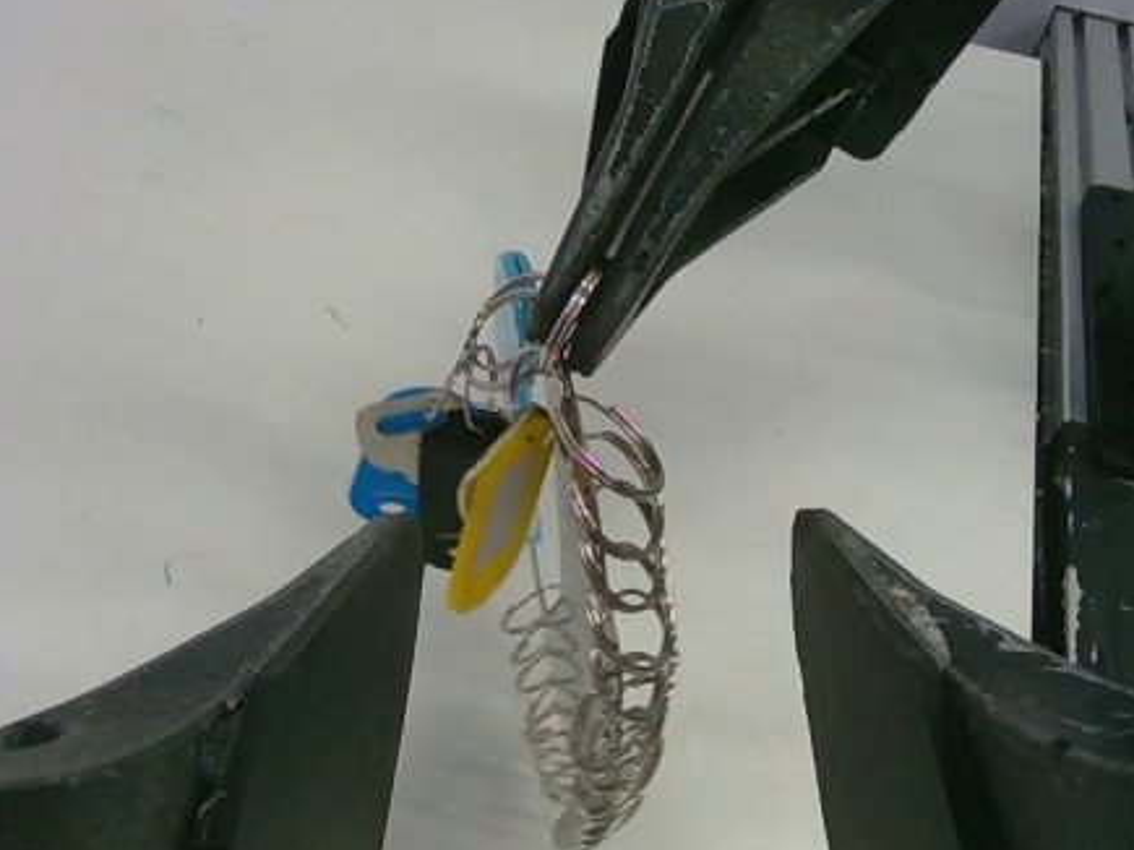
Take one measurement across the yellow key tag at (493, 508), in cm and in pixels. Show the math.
Actual span ≈ 1.3 cm
Edge pixels: (462, 500), (532, 519)
Span in pixels = sqrt((532 - 462)^2 + (519 - 500)^2) = 73 px
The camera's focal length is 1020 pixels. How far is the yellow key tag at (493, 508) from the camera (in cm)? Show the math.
Distance from the camera = focal length * actual span / span in pixels = 1020 * 1.3 / 73 = 18.2 cm
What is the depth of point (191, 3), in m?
0.602
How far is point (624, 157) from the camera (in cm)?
15.8
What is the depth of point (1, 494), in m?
0.375
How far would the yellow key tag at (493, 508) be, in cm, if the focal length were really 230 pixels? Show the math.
Distance from the camera = focal length * actual span / span in pixels = 230 * 1.3 / 73 = 4.1 cm
